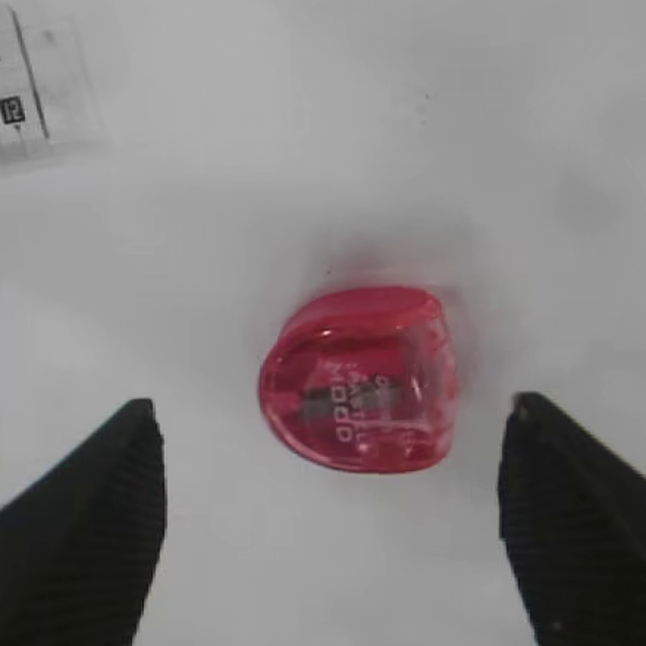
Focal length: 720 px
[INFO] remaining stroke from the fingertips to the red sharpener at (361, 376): 24mm.
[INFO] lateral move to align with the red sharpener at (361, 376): 7mm to the right.
